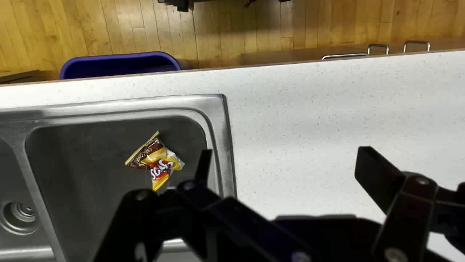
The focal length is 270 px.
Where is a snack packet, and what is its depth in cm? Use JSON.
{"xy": [154, 157], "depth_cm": 64.5}
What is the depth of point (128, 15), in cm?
123.8
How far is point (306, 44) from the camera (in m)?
1.29
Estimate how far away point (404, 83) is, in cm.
48.9
